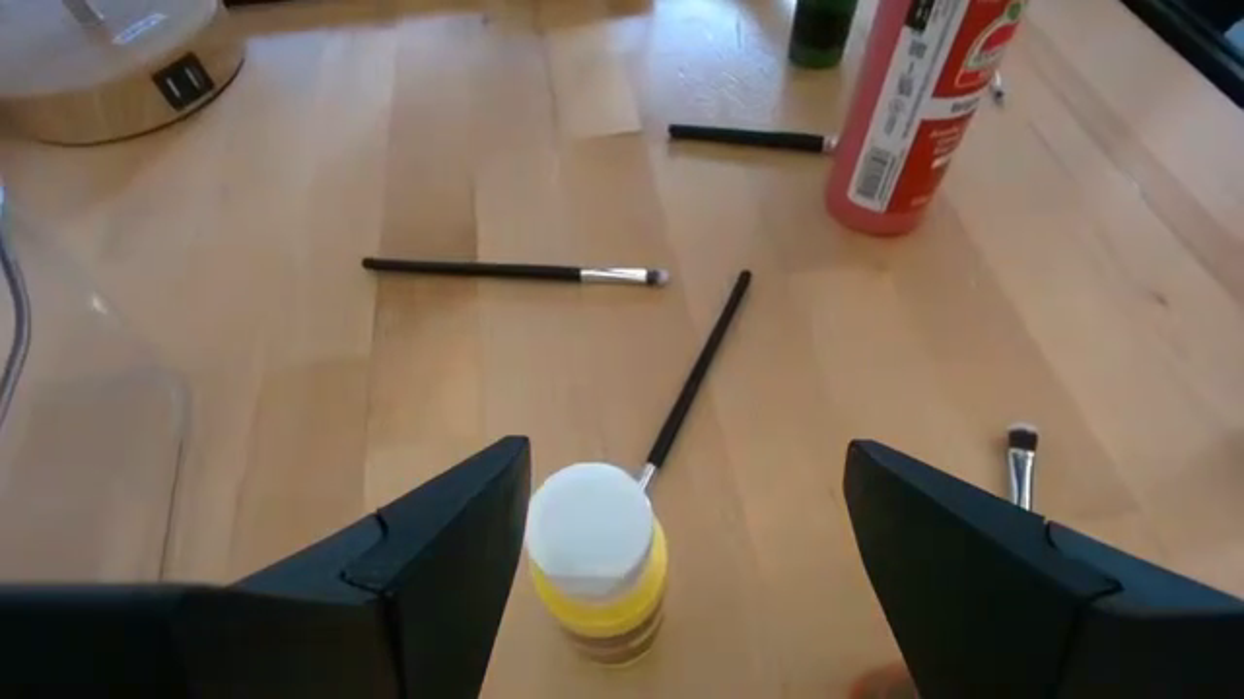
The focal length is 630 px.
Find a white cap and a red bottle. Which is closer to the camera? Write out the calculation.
White cap: at (589, 511), depth: about 13.1 cm
Red bottle: at (939, 39), depth: about 22.0 cm
Compare the depths: 13.1 < 22.0
Closer: white cap
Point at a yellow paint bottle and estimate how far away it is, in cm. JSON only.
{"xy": [597, 556], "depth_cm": 12.6}
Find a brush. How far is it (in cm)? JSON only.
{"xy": [1021, 435], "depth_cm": 23.7}
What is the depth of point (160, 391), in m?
0.27
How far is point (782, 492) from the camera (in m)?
0.23
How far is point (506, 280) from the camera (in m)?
0.29
